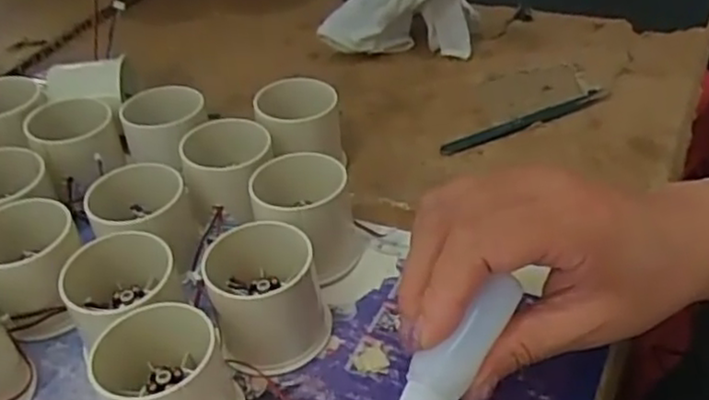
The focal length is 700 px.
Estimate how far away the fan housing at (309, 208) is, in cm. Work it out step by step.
Edges: (261, 164), (358, 261)
Actual span ~ 7.3 cm
Span in pixels = sqrt((358 - 261)**2 + (261 - 164)**2) = 137 px
Distance = focal length * actual span / span in pixels = 700 * 7.3 / 137 = 37.3 cm
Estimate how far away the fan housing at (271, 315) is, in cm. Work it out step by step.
Edges: (243, 224), (289, 371)
Actual span ~ 7.3 cm
Span in pixels = sqrt((289 - 243)**2 + (371 - 224)**2) = 154 px
Distance = focal length * actual span / span in pixels = 700 * 7.3 / 154 = 33.2 cm
